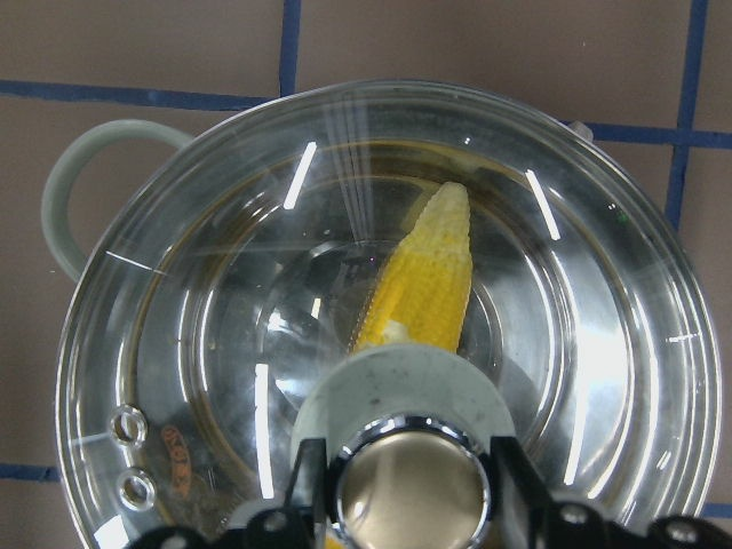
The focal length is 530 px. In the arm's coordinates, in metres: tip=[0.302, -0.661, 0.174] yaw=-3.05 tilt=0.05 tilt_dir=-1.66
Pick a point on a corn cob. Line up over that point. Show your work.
Corn cob: at (418, 303)
Going straight down, the gripper lands at: (408, 469)
Gap right in the picture ≈ 0.011 m
Gap up in the picture ≈ 0.041 m
Picture right, in the arm's axes = (cos(yaw), sin(yaw)) = (cos(-3.05), sin(-3.05)) = (-0.996, -0.091)
Picture up, in the arm's axes = (-sin(yaw), cos(yaw)) = (0.091, -0.996)
Move = gap right × picture right + gap up × picture up = 0.011 × (-0.996, -0.091) + 0.041 × (0.091, -0.996) = (-0.007, -0.042) m
New position = tip + move = (0.302, -0.661) + (-0.007, -0.042) = (0.295, -0.703) m
Length of the move = √((-0.007)² + (-0.042)²) = 0.043 m
Lined up before moving (within 0.02 m)? 0.043 ≥ 0.02, so no
